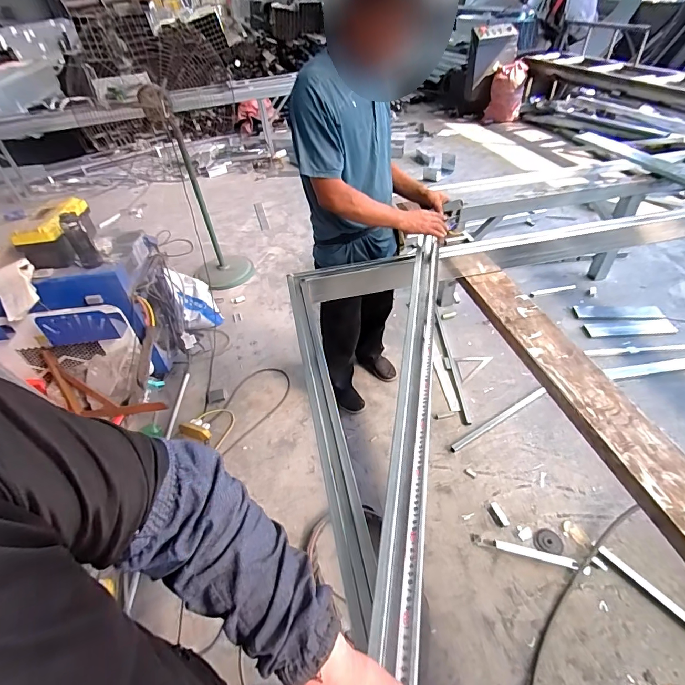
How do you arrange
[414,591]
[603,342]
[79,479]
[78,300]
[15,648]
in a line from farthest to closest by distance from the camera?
[603,342]
[78,300]
[414,591]
[79,479]
[15,648]

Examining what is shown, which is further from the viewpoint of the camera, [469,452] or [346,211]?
[469,452]

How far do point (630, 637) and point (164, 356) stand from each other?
80.94 inches

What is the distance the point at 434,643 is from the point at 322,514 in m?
0.52

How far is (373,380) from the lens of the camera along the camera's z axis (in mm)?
1918

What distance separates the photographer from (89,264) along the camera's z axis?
1.58 meters

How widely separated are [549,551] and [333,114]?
1543 millimetres

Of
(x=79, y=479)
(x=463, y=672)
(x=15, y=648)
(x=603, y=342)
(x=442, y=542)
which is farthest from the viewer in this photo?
(x=603, y=342)

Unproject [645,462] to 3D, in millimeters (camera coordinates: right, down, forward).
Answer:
(661, 261, 843)

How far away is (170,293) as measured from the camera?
6.553 feet

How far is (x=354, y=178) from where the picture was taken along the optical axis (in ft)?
3.81

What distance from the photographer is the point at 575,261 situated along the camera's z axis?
2.49 meters

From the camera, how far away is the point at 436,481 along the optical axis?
1546 millimetres

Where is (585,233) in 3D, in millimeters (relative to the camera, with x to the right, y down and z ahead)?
(866, -389, 1381)

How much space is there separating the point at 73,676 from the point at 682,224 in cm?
195.0

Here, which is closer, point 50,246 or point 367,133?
point 367,133

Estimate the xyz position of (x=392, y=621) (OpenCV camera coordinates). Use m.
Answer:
(0.063, 0.350, 0.486)

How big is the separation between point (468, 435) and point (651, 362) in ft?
3.36

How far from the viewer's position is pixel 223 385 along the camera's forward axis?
6.429 ft

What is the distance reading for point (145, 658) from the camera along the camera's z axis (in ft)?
0.96

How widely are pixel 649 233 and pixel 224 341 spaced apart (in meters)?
2.01

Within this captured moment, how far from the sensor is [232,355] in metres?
2.12

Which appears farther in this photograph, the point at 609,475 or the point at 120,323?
the point at 120,323
